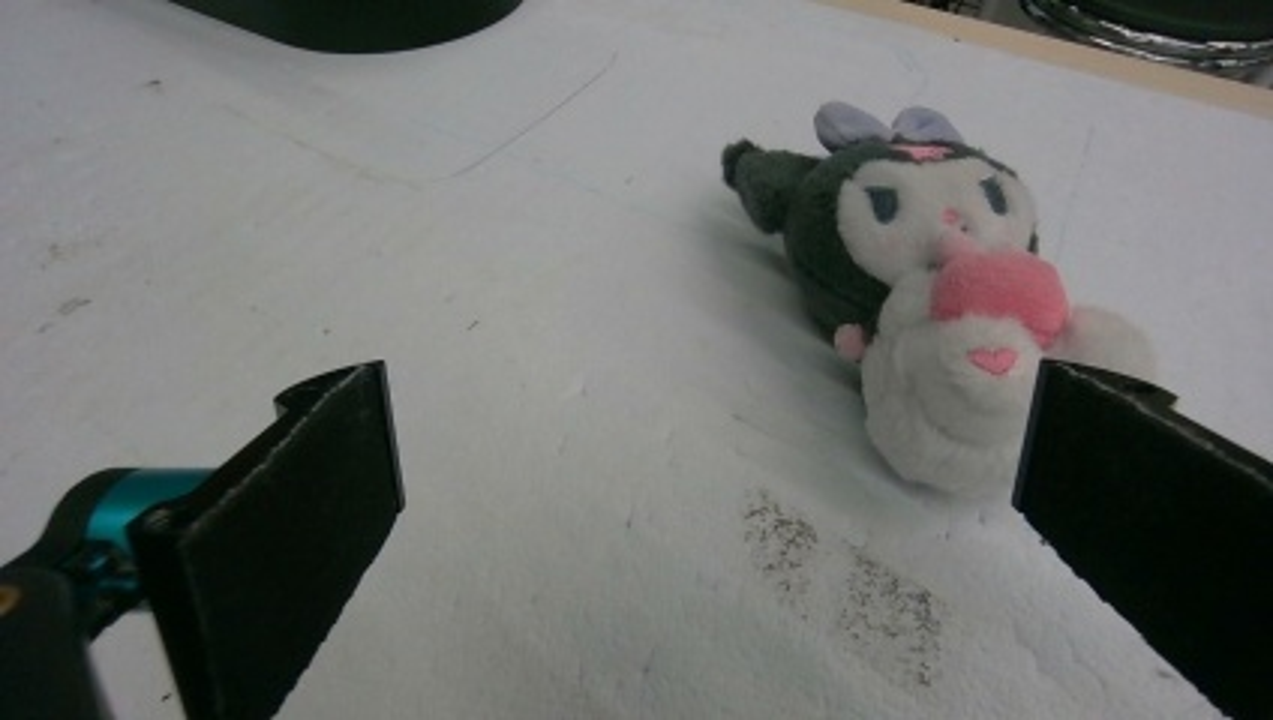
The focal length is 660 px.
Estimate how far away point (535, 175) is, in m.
0.248
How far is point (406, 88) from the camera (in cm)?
29.0
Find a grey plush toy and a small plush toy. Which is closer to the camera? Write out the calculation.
Grey plush toy: pixel (896, 202), depth: about 16.0 cm
Small plush toy: pixel (980, 316), depth: about 13.2 cm
Compare the depths: 13.2 < 16.0
Closer to the camera: small plush toy
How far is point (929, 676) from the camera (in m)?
0.136
